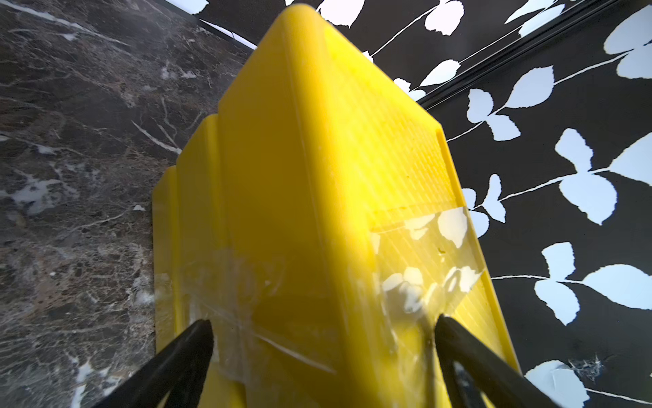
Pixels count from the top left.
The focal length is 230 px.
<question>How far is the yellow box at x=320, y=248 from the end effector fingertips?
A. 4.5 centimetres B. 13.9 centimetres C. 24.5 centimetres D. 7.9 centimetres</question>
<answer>A</answer>
